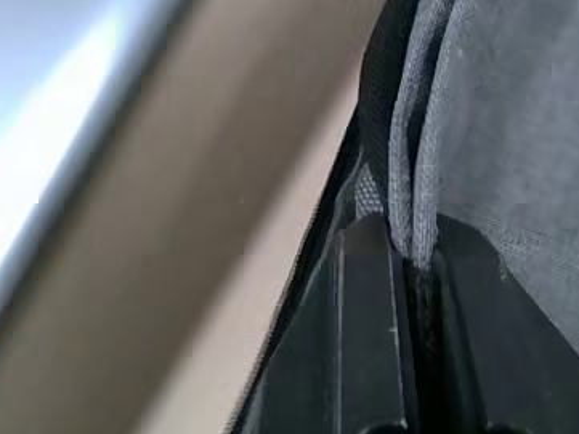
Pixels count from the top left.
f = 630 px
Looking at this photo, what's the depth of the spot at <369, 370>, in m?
The depth is 0.064 metres.

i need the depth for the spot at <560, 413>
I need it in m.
Its depth is about 0.061 metres.

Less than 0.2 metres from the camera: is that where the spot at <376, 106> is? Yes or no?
Yes

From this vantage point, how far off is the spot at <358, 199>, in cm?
I'd estimate 9.1 centimetres.

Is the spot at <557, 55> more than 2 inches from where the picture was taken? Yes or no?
Yes

